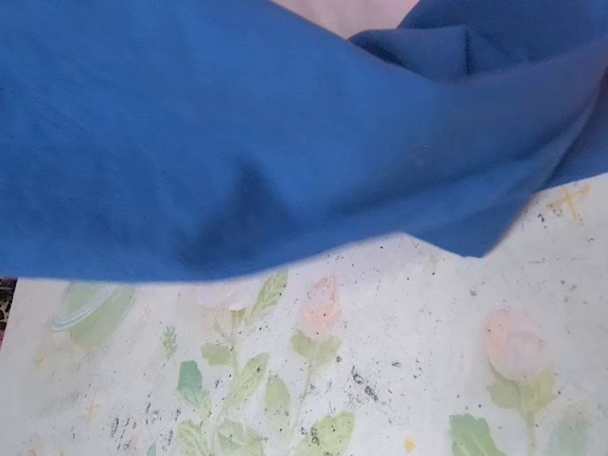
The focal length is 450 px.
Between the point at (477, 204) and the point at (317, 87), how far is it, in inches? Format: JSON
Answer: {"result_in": 4.3}
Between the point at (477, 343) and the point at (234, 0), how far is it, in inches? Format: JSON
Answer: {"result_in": 8.2}
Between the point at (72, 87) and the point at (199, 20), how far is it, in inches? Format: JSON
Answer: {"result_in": 1.9}
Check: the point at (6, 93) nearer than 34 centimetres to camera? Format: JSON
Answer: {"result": true}
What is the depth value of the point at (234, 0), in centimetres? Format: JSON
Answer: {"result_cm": 16.1}
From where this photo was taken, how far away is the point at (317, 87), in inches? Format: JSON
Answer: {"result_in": 6.5}
